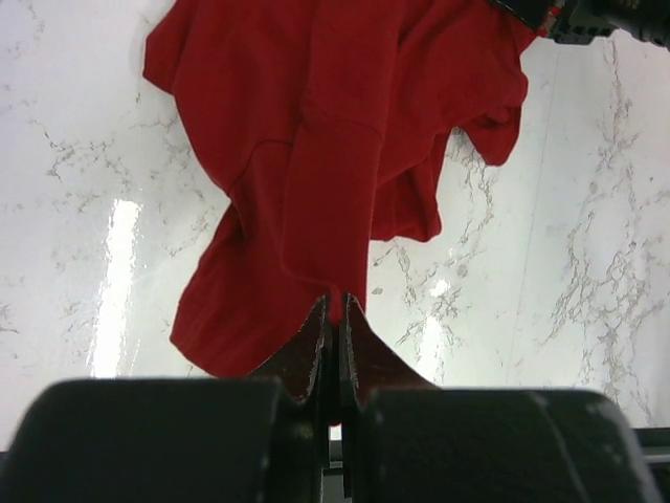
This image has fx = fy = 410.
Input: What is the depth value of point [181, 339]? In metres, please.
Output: Approximately 0.297 metres.
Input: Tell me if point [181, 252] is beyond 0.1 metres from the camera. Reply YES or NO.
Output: YES
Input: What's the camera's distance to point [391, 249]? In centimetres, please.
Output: The camera is 37.3 centimetres from point [391, 249].
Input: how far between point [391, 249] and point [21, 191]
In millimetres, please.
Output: ~281 millimetres
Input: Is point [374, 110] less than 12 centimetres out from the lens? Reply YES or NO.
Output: NO
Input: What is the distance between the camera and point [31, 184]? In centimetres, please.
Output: Around 27.4 centimetres.
